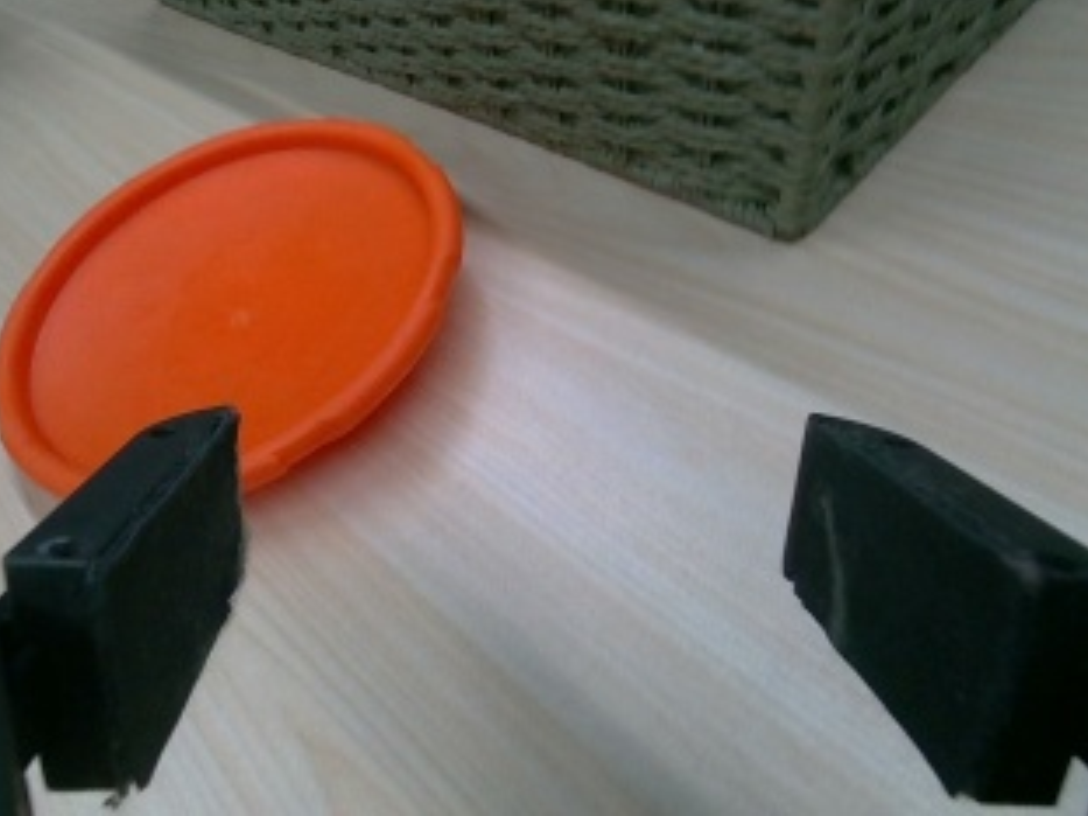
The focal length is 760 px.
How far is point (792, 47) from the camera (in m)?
0.178
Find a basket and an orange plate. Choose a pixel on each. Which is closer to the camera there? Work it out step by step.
Basket: at (732, 89), depth: about 19.9 cm
Orange plate: at (243, 288), depth: about 24.6 cm
Depths: 19.9 < 24.6
Closer to the camera: basket
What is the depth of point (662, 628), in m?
0.160
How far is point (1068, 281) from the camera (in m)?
0.189
